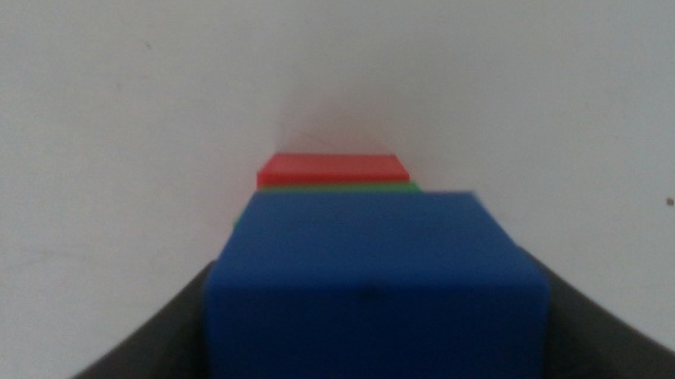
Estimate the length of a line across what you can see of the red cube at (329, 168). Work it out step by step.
Actual size ≈ 5.5 cm
Edges: (259, 171), (402, 165)
Size in the image = √((402 − 259)² + (171 − 165)²) = 143 px
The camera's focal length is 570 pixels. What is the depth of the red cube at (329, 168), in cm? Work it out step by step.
Depth = focal length × actual size ÷ size in the image = 570 × 5.5 ÷ 143 = 21.9 cm
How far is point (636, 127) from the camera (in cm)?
23.2
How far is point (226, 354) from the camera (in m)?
0.100
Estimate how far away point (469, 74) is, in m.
0.228
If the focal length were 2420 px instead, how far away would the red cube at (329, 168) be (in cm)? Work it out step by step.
Depth = focal length × actual size ÷ size in the image = 2420 × 5.5 ÷ 143 = 93.1 cm
